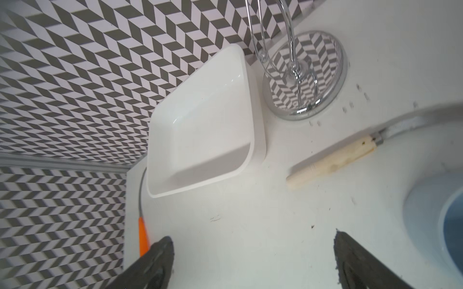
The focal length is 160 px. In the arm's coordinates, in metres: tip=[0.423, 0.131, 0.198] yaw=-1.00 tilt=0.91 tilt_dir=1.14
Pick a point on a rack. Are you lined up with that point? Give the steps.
Rack: pixel (305, 80)
Where the gripper would land if it went straight down: (314, 216)
Gap right in the image ≈ 0.012 m (measured parallel to the ground, though from here the point appears left of the landing spot)
Gap up in the image ≈ 0.197 m
Image right, in the arm's axes = (cos(yaw), sin(yaw)) = (cos(-1.00), sin(-1.00)) = (0.540, -0.841)
Image up, in the arm's axes = (-sin(yaw), cos(yaw)) = (0.841, 0.540)
Move = gap right * image right + gap up * image up = 0.012 * (0.540, -0.841) + 0.197 * (0.841, 0.540) = (0.172, 0.096) m
Goal = tip + move = (0.423, 0.131) + (0.172, 0.096) = (0.595, 0.227) m
Length of the move = sqrt(0.172^2 + 0.096^2) = 0.197 m
Lined up (within 0.02 m)? 0.197 >= 0.02, so no
